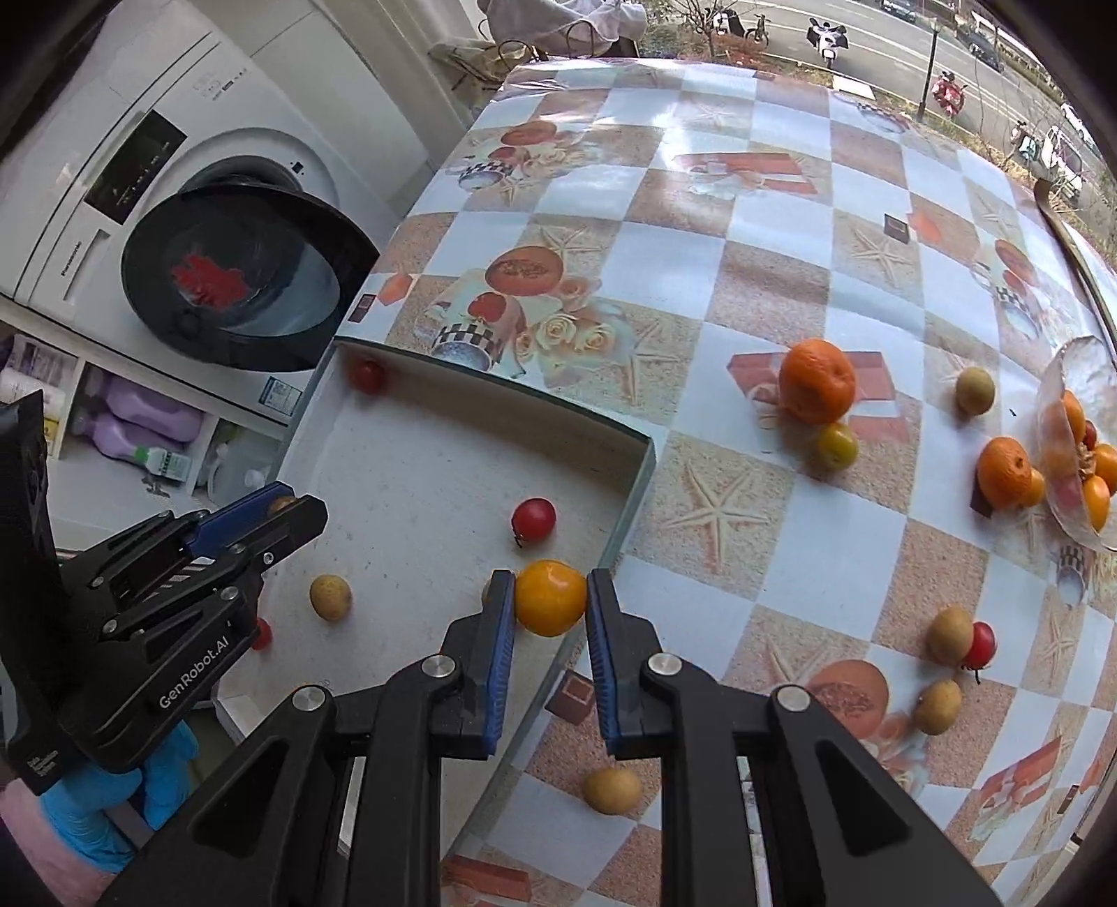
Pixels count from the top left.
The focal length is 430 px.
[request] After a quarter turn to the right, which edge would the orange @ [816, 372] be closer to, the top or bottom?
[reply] bottom
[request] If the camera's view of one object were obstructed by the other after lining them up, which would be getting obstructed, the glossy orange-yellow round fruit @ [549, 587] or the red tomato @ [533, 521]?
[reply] the red tomato
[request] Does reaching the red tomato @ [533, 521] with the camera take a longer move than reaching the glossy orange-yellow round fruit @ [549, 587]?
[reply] yes
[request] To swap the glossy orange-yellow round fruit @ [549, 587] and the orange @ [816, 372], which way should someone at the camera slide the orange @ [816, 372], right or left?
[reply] left
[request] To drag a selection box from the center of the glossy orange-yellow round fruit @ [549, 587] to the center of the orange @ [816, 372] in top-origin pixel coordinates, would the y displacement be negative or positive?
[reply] negative
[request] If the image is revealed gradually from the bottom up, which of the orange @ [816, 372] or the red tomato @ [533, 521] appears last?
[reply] the orange
